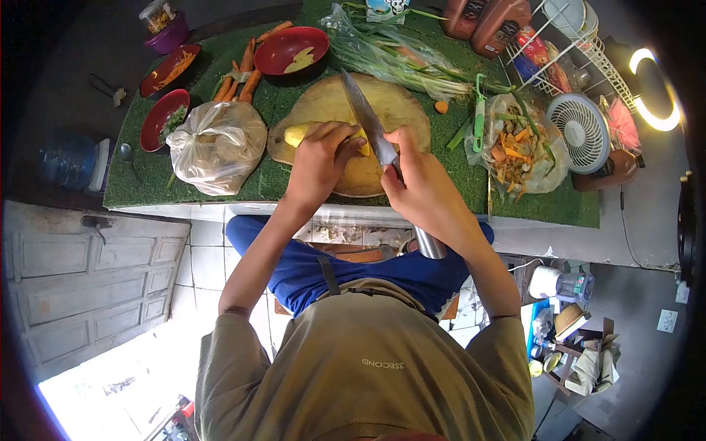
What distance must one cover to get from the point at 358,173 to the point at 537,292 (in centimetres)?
116.0

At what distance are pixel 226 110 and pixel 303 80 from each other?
16.7cm

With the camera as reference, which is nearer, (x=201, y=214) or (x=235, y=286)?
(x=235, y=286)

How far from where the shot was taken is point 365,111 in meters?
0.290

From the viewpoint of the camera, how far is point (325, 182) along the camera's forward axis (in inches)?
11.39

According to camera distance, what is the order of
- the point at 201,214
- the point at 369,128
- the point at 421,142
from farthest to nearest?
the point at 201,214
the point at 421,142
the point at 369,128

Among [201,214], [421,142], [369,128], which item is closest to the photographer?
[369,128]

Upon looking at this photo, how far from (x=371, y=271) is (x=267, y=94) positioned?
47.0 centimetres

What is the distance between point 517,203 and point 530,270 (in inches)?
33.93

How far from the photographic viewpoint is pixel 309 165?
276 millimetres

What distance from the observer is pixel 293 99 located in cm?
35.7

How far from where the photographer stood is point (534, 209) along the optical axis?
369mm

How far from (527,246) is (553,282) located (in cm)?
24.2

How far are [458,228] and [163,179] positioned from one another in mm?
521

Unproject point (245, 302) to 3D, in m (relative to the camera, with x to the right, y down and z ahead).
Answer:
(-0.169, 0.117, 0.321)

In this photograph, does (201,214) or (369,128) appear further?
(201,214)

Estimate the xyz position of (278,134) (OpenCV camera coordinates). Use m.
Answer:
(-0.119, -0.157, 0.336)

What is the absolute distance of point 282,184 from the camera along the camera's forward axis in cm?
34.9

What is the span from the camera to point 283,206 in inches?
11.86

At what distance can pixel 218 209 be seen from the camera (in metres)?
1.358

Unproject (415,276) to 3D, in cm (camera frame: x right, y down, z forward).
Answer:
(16.8, 12.4, 56.7)

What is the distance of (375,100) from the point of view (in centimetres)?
34.3
